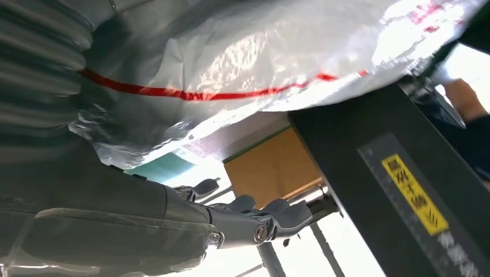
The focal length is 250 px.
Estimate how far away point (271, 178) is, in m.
0.506
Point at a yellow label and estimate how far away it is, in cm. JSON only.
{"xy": [414, 194], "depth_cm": 29.2}
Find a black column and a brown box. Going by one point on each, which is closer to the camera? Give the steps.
Black column: pixel (381, 191), depth ≈ 30.2 cm
Brown box: pixel (274, 167), depth ≈ 50.9 cm
Depths: 30.2 < 50.9
Answer: black column
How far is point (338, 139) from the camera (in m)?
0.338
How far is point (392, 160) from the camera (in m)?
0.311
